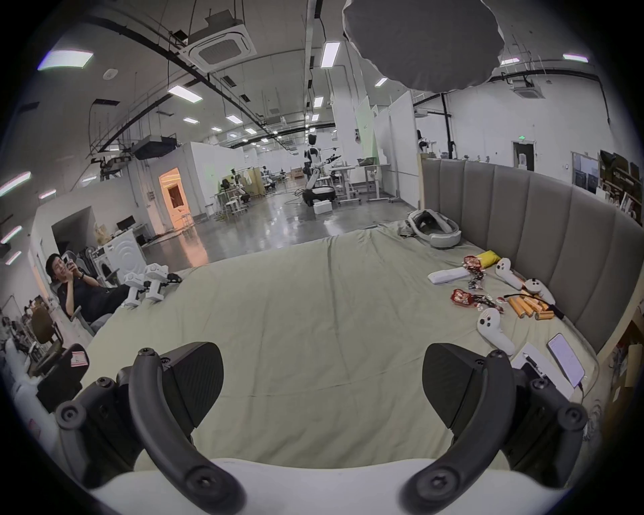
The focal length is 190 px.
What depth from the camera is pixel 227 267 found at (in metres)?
0.916

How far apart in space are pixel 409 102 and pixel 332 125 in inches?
198.20

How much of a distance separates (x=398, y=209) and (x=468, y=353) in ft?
10.588

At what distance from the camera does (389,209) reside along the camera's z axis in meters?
3.010

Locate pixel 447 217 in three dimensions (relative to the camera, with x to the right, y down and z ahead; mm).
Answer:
(614, -197, 792)

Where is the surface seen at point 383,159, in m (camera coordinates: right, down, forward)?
(1.185, -1.916, 3.267)

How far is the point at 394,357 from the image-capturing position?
35.4cm

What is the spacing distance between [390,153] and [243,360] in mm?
3765

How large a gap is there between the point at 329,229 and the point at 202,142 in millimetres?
6924

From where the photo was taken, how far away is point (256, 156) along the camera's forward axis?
623.3 centimetres

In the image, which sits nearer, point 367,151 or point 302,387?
point 302,387

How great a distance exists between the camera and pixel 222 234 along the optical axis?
3.805m

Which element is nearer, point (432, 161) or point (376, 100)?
point (432, 161)

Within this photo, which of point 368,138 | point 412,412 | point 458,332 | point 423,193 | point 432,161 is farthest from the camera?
point 368,138

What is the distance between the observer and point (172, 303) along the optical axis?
683 mm

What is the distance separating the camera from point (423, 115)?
6112 mm

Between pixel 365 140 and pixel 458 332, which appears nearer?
pixel 458 332

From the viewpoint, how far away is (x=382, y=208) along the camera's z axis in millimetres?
3137

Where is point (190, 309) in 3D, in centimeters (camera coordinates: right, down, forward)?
(-52.7, 20.5, 62.7)

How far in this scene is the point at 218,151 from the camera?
5.970 meters

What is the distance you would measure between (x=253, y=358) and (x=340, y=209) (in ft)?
11.118

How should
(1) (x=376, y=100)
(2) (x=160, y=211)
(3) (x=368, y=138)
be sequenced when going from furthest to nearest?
(2) (x=160, y=211) → (1) (x=376, y=100) → (3) (x=368, y=138)

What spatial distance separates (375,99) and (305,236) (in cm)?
596.1
